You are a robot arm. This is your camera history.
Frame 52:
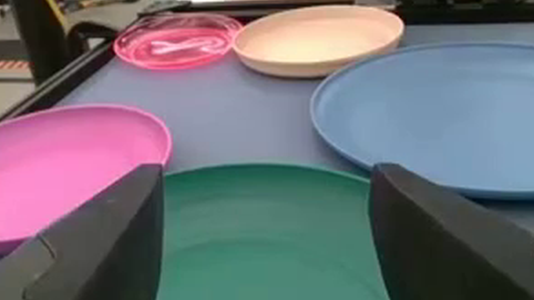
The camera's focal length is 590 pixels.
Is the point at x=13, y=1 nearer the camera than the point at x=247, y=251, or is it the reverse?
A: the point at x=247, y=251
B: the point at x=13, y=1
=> A
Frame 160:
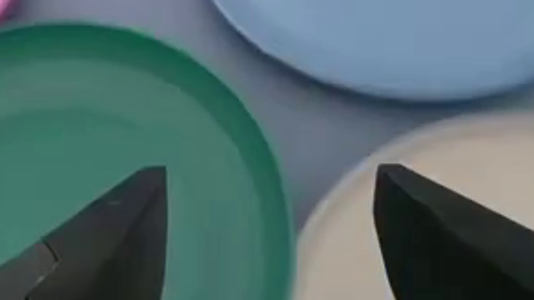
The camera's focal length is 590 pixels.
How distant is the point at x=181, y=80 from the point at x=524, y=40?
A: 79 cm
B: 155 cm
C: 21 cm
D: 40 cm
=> C
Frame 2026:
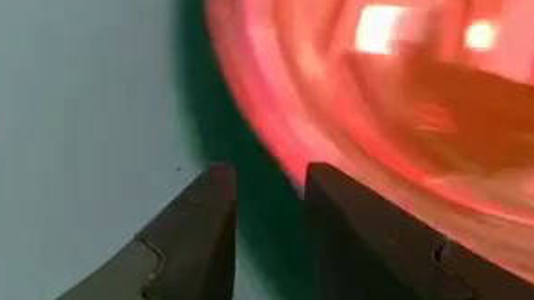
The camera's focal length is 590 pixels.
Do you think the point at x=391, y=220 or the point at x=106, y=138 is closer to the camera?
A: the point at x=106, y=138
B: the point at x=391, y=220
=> B
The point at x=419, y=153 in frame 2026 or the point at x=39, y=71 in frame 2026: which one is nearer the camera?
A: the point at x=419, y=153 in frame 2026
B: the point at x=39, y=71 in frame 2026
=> A
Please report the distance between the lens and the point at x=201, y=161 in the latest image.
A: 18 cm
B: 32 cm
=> A
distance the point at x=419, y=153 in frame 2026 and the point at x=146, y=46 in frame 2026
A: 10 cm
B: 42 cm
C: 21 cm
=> A
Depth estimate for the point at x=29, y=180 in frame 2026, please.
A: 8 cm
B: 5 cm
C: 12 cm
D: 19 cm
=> D
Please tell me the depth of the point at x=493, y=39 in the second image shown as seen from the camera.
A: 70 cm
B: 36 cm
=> B
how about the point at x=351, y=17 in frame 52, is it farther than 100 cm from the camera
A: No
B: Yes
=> A
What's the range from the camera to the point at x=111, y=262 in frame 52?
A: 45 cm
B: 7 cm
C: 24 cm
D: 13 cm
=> B
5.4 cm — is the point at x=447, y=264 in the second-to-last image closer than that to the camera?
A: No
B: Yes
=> A
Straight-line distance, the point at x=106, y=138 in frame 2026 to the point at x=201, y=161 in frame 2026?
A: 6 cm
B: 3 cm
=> B
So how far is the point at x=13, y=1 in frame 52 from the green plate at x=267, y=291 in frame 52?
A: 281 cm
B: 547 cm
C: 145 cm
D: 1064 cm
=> C
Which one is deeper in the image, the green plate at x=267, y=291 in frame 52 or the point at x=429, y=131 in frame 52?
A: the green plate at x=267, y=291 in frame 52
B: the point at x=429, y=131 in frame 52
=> B
